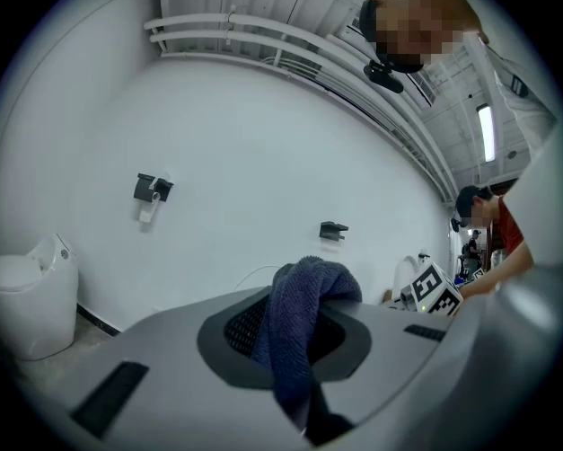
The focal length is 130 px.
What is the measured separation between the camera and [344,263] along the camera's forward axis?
0.92 m

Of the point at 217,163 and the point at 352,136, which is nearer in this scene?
the point at 217,163

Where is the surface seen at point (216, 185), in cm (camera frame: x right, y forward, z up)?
(-36.2, 69.8, 22.3)

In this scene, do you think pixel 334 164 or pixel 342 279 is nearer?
pixel 342 279

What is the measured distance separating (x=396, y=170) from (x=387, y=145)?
1.159ft

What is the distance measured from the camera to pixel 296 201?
2.763ft

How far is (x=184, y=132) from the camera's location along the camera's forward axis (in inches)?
25.55

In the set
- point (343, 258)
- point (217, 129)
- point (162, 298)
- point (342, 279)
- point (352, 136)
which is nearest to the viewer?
point (342, 279)

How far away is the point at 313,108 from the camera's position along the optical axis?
1.01 metres

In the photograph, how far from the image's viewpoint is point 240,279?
2.260ft

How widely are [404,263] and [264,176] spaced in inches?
44.49

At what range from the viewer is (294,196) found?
33.07 inches

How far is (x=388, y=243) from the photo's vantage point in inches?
44.19

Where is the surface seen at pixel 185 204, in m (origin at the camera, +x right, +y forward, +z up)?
(-0.518, 0.636, 0.112)

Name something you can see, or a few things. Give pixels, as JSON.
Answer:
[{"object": "dark blue cloth", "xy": [303, 296]}]

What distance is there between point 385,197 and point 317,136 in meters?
0.92

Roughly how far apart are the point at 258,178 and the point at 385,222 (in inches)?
48.58

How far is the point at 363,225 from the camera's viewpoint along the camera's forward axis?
3.339ft
